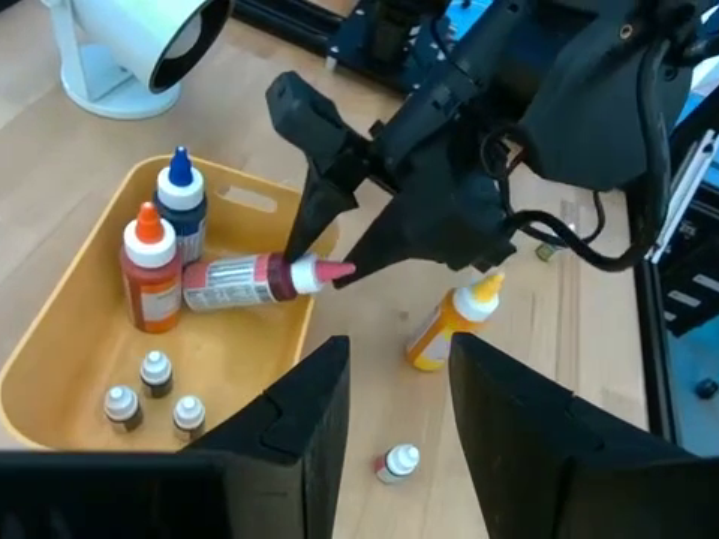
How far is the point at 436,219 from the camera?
0.254 metres

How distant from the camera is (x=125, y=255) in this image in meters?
0.275

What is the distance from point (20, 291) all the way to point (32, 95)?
0.681ft

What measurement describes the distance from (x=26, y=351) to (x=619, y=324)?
49.4cm

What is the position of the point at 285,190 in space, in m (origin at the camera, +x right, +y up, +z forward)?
(-0.052, 0.055, 0.337)

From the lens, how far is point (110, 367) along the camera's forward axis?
31.3 centimetres

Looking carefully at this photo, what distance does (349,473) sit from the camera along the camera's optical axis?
0.325 meters

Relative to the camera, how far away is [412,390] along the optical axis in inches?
14.80

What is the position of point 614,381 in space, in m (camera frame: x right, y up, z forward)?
(0.233, -0.102, 0.443)

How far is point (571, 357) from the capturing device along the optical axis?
443mm

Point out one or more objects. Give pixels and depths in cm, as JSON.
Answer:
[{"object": "tray", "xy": [50, 361], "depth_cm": 25.8}]

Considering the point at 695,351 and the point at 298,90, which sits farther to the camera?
the point at 695,351

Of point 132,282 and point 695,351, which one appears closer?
point 132,282

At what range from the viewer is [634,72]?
0.193 m

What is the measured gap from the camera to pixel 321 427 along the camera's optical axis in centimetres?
6.7

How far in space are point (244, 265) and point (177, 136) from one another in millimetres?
200

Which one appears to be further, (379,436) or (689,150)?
(689,150)

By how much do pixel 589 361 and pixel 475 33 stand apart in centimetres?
32.5
